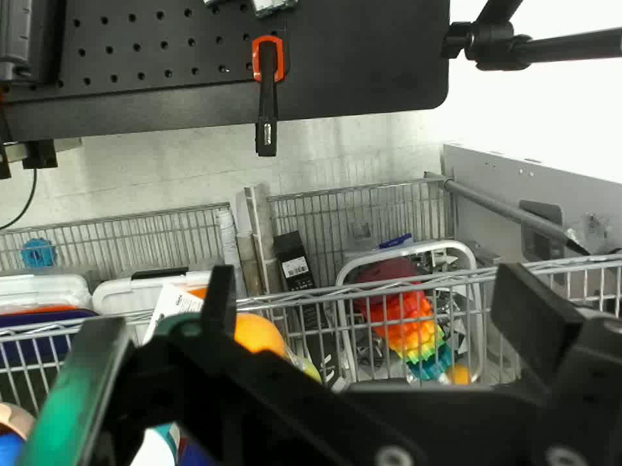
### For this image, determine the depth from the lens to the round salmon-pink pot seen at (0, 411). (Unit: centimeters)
50.6

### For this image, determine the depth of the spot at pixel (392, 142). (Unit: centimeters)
123.8

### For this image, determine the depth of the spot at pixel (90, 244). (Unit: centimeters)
120.7

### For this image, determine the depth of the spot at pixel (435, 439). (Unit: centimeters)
8.5

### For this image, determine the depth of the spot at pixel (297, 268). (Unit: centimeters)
102.8

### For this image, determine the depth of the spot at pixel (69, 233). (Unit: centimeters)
119.7

